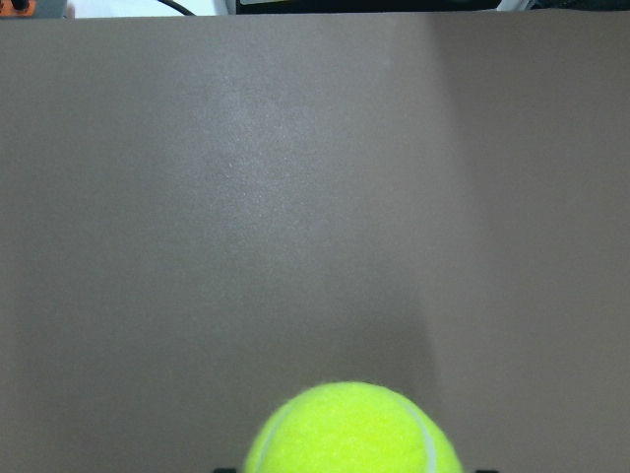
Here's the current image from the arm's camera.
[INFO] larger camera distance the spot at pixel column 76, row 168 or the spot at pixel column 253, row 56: the spot at pixel column 253, row 56
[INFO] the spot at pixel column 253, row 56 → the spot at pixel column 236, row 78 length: 1.5 centimetres
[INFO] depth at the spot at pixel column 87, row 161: 19.5 centimetres
